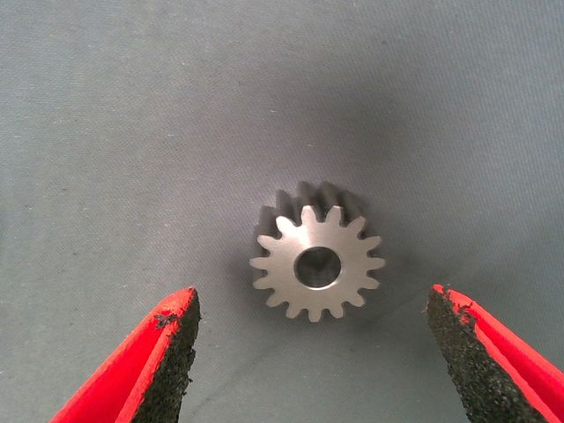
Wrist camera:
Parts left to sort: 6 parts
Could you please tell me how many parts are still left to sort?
6 parts
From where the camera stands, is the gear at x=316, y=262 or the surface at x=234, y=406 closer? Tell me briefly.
The gear at x=316, y=262 is closest.
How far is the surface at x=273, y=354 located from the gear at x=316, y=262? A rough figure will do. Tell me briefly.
~6 centimetres
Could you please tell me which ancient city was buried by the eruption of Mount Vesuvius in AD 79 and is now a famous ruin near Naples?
Pompeii
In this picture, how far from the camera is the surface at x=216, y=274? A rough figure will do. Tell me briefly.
Its depth is about 13 centimetres.
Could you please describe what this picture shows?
A small silver metal gear with a round hole in its center lies on a grey surface, with two red and black gripper fingers at the lower edges.
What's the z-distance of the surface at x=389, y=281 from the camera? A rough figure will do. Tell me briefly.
Around 14 centimetres.
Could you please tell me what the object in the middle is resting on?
The metal gear is resting on a grey, fabric-like surface.
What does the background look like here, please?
A plain grey, finely textured surface
